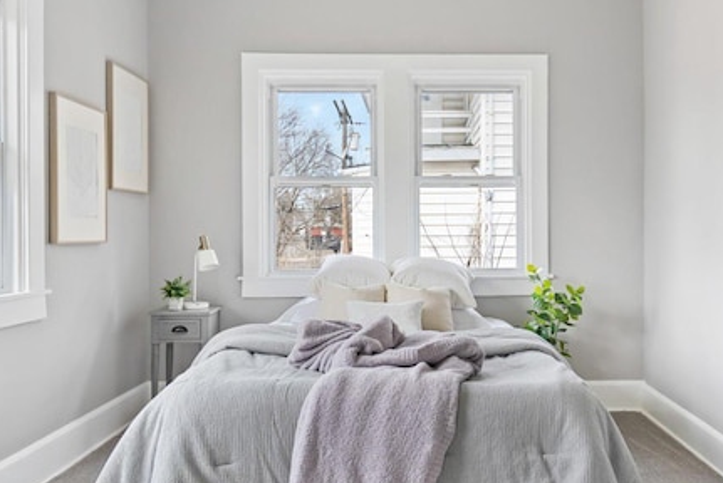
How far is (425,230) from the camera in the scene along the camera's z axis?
166 inches

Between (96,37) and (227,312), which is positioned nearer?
(96,37)

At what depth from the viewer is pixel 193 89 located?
4158 millimetres

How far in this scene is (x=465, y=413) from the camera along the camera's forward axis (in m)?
2.06

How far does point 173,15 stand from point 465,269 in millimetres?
2519

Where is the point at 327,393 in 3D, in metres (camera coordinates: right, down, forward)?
(-0.11, 0.50, 2.07)

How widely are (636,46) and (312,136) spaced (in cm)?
226

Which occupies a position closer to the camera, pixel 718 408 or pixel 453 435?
pixel 453 435

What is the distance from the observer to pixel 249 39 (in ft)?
13.5

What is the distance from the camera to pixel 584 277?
13.2 ft

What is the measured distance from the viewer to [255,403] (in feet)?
6.94

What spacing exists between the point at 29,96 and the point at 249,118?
143cm

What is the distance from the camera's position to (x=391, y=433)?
1999 millimetres

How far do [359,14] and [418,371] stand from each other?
2727mm

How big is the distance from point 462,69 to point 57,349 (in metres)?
2.84

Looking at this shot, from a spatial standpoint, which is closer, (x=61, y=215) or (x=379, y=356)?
(x=379, y=356)

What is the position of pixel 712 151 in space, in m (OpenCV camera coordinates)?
(1.83, -0.47, 3.06)

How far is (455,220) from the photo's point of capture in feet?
13.8

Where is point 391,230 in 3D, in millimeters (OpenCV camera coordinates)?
(208, -73, 4108)

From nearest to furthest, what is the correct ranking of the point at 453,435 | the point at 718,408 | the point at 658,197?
the point at 453,435
the point at 718,408
the point at 658,197

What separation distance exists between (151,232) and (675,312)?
3.33 metres

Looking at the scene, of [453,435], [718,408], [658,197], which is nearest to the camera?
[453,435]

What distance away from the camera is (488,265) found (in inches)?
165
